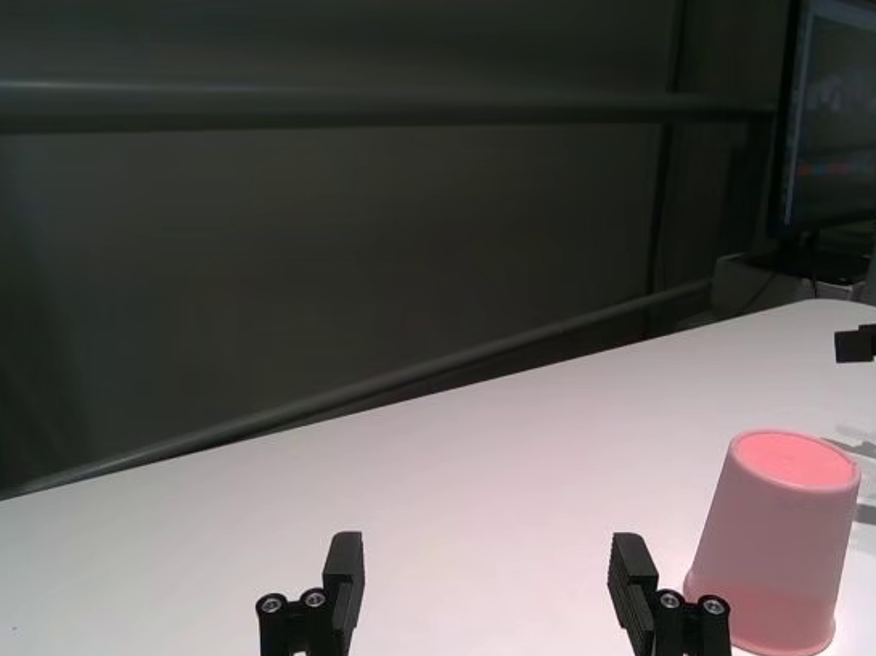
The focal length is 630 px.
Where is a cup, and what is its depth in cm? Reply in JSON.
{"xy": [783, 510], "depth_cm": 24.7}
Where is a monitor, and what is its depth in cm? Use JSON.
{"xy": [857, 55], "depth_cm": 106.4}
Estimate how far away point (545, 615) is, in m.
0.297
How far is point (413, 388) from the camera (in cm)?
96.4
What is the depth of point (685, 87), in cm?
139.7
